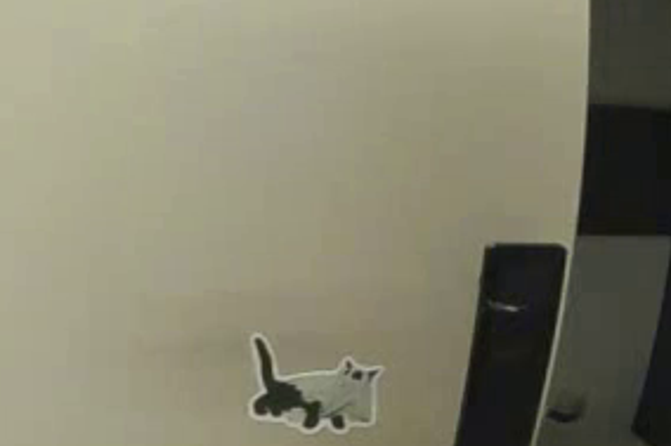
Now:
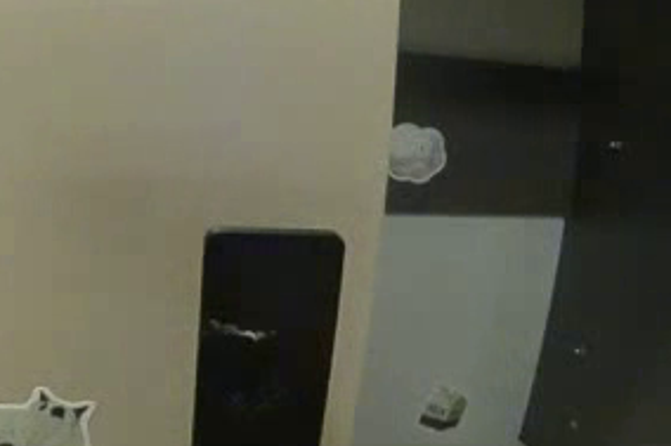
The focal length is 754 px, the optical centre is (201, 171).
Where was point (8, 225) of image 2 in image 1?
[334, 244]
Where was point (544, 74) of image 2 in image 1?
[657, 114]
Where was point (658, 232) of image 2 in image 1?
out of view
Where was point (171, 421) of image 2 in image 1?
[430, 380]
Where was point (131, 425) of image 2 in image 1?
[403, 384]
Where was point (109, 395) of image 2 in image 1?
[392, 362]
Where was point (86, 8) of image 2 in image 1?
[390, 96]
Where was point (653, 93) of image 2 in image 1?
out of view
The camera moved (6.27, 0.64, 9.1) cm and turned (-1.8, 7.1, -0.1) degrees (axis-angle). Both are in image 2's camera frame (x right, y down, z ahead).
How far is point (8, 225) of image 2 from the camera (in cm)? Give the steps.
Match in image 1: (334, 244)
Lens distortion: too large to triangulate
Estimated depth ≈ 18.4 cm
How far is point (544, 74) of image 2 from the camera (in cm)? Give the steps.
Match in image 1: (657, 114)
Lens distortion: too large to triangulate
Estimated depth ≈ 53.5 cm
